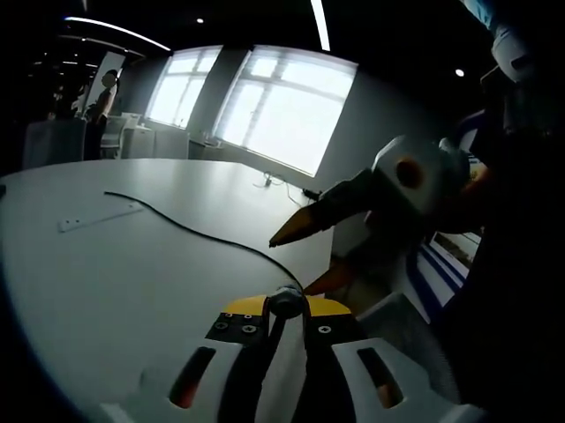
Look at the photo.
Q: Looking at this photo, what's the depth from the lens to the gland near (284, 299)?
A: 10.1 cm
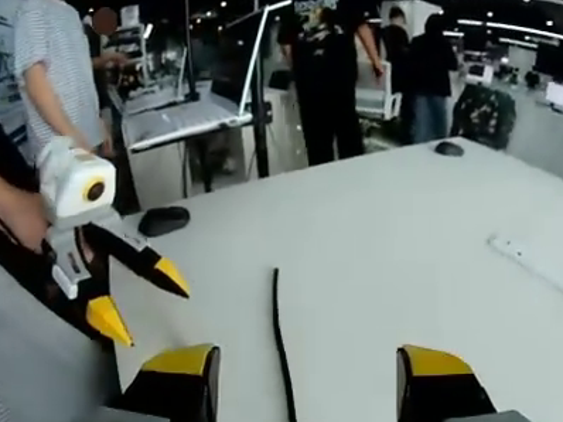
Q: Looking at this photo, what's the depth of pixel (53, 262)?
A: 21.5 cm
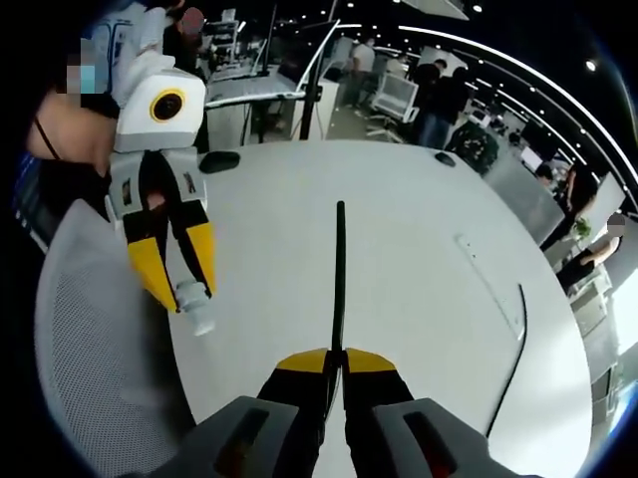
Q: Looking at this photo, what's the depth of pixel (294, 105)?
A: 161.0 cm
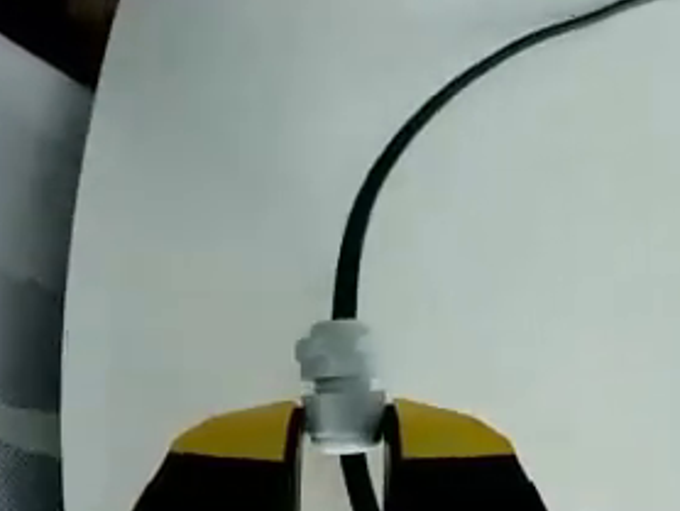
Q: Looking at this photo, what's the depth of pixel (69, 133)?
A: 32.7 cm
